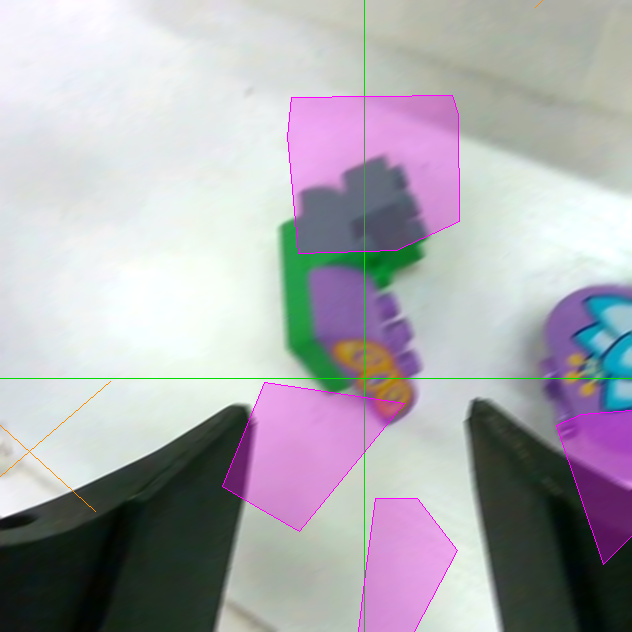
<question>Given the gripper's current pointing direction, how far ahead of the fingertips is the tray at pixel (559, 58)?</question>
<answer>120 mm.</answer>
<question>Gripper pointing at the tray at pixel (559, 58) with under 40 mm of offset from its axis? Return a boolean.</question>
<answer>False</answer>
